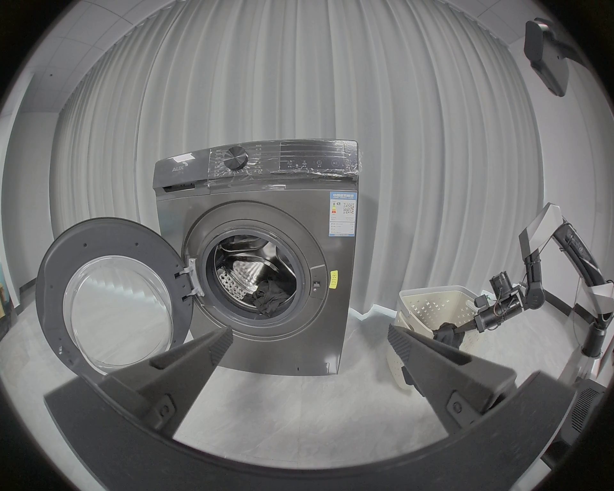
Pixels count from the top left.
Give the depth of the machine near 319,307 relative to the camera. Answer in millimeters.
482 mm.
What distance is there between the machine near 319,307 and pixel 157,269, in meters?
0.475 m.
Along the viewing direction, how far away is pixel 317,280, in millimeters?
460 mm.
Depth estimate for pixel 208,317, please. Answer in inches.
19.7 in.
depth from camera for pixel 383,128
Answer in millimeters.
666 mm.
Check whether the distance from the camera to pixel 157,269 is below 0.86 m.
Yes.
